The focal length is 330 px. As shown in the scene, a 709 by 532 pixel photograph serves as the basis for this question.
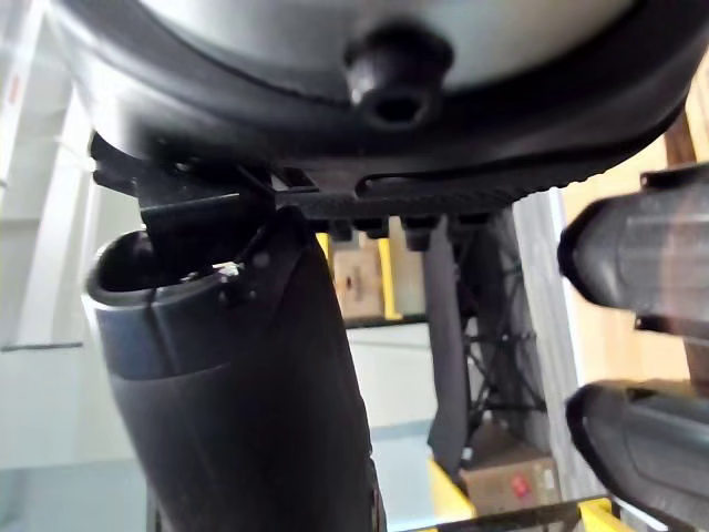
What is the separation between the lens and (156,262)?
0.071 m

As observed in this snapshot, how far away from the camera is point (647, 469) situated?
0.474 feet

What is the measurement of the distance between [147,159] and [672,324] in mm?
204

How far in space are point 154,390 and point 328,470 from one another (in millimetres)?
39

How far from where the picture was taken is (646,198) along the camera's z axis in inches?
5.92

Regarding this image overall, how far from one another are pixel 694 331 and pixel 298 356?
17.2cm

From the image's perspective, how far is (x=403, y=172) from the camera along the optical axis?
67mm

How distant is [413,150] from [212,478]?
0.071m

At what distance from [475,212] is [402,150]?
35mm

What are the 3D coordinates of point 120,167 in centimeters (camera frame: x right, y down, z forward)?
(-5.3, -2.3, 7.4)

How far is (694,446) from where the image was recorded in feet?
0.429

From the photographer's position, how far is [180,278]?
6.7 cm

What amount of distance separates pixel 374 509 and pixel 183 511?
0.217 ft

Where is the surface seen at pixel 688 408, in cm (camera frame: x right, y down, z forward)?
(14.0, 5.8, 14.2)

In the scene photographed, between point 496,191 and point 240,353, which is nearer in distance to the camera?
point 240,353

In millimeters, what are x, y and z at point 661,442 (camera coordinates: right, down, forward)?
(127, 72, 141)

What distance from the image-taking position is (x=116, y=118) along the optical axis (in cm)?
6.2

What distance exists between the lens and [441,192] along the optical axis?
74mm

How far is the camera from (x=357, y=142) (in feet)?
0.198
